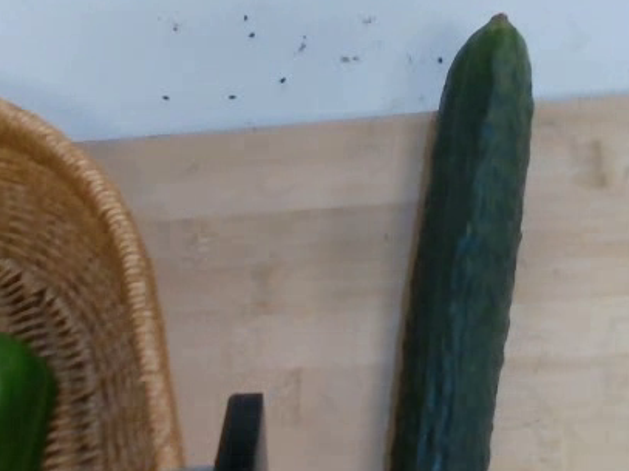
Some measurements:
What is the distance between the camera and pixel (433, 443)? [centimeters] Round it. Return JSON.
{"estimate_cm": 33}

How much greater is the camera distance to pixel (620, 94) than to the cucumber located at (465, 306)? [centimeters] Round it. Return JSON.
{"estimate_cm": 7}

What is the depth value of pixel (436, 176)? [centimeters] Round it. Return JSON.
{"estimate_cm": 38}

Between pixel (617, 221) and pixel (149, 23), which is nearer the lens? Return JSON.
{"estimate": "pixel (617, 221)"}

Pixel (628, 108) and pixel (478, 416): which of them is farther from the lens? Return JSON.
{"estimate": "pixel (628, 108)"}

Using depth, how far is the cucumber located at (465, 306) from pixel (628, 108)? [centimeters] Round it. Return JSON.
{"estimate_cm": 13}

